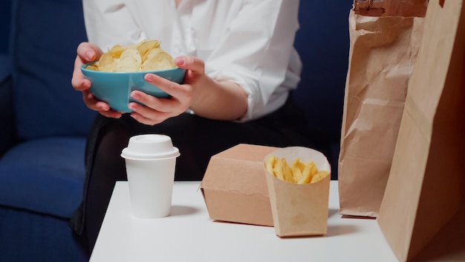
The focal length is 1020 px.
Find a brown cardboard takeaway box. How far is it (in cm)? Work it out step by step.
Pixel: (238, 186)
Endpoints: (236, 145), (240, 222)
Apparent span = sqrt((240 - 236)^2 + (222 - 145)^2) = 77 px
Actual span ≈ 11.0 cm
Depth = focal length * actual span / apparent span = 1020 * 11.0 / 77 = 145.7 cm
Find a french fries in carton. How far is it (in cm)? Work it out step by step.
Pixel: (298, 190)
Endpoints: (293, 147), (303, 235)
Apparent span = sqrt((303 - 293)^2 + (235 - 147)^2) = 89 px
Actual span ≈ 12.1 cm
Depth = focal length * actual span / apparent span = 1020 * 12.1 / 89 = 138.7 cm
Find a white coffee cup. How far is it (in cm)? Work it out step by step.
Pixel: (150, 174)
Endpoints: (150, 134), (151, 217)
Apparent span = sqrt((151 - 150)^2 + (217 - 134)^2) = 83 px
Actual span ≈ 12.0 cm
Depth = focal length * actual span / apparent span = 1020 * 12.0 / 83 = 147.5 cm
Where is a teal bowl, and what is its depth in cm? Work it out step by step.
Pixel: (127, 84)
Endpoints: (90, 88), (183, 80)
Apparent span = sqrt((183 - 90)^2 + (88 - 80)^2) = 93 px
Actual span ≈ 14.8 cm
Depth = focal length * actual span / apparent span = 1020 * 14.8 / 93 = 162.3 cm
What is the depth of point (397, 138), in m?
1.43
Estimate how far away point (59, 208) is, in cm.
215.5
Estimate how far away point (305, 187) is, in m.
1.36
